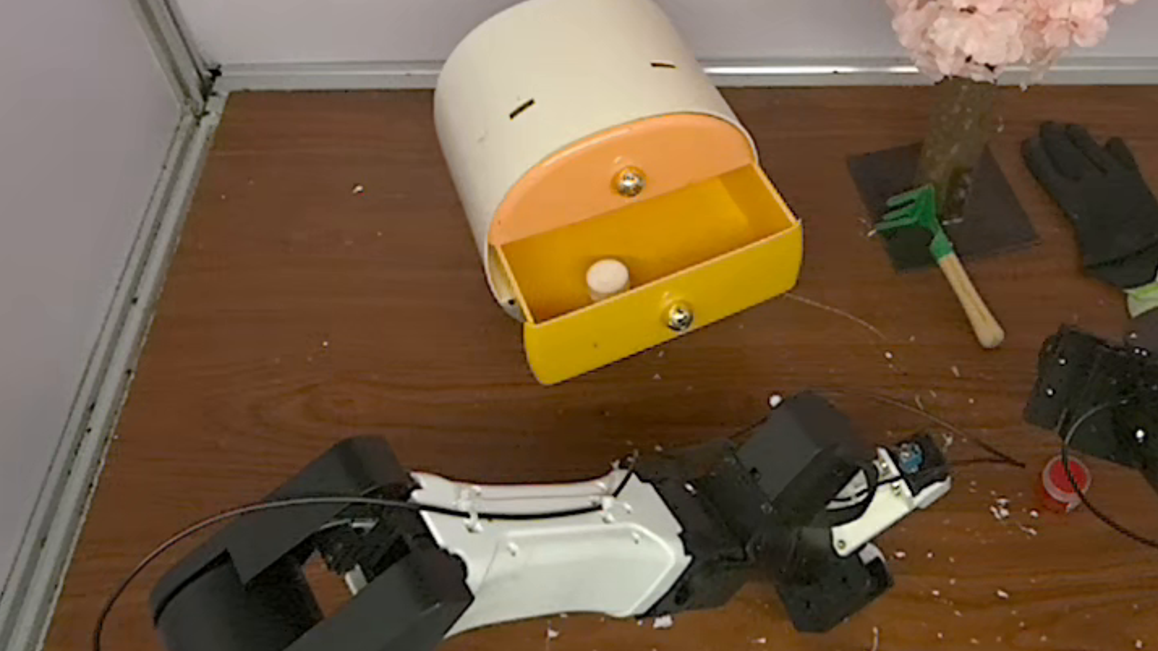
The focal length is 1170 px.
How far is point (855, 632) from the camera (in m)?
0.867
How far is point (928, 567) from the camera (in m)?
0.899
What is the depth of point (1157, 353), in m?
0.584
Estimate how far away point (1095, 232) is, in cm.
108.6
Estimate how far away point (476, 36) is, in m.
0.947
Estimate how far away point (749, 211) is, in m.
0.974
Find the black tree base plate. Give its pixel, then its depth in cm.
(987, 217), 110.5 cm
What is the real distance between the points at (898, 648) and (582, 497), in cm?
37.7
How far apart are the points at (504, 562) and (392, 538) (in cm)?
5.0
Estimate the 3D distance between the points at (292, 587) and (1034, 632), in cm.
58.1
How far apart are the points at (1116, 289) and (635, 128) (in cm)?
49.3
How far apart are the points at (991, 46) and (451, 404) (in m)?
0.524
